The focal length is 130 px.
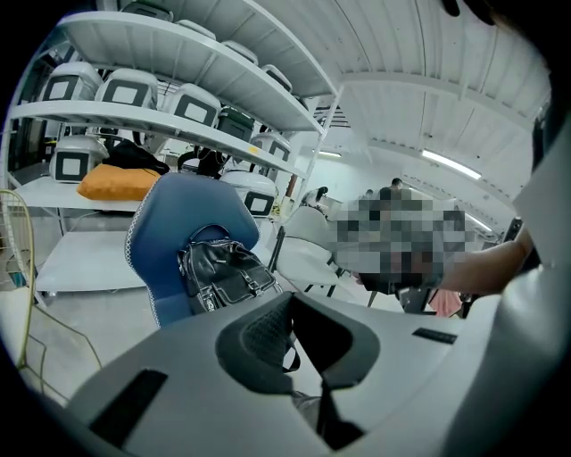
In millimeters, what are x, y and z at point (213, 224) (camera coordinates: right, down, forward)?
(-264, -12, 447)

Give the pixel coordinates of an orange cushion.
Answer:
[117,183]

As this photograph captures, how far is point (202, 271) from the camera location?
0.33 m

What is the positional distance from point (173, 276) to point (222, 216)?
272 millimetres

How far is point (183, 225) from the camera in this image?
1.170ft

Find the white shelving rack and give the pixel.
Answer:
[177,67]

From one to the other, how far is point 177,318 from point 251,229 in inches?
16.71

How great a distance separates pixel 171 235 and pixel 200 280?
16.4 centimetres

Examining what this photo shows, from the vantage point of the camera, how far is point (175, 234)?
336 mm

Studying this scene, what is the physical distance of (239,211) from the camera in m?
0.52

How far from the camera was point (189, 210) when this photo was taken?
14.44 inches

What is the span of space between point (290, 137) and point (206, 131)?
3.663ft

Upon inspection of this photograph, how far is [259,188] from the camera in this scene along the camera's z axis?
0.79 m

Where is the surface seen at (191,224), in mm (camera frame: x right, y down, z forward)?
(-309, -11, 381)

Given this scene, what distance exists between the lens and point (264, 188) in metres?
0.82

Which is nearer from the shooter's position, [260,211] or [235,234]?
[235,234]

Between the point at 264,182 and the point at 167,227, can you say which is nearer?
the point at 167,227

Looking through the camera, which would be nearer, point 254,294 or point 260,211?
point 254,294

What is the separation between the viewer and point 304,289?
1367mm
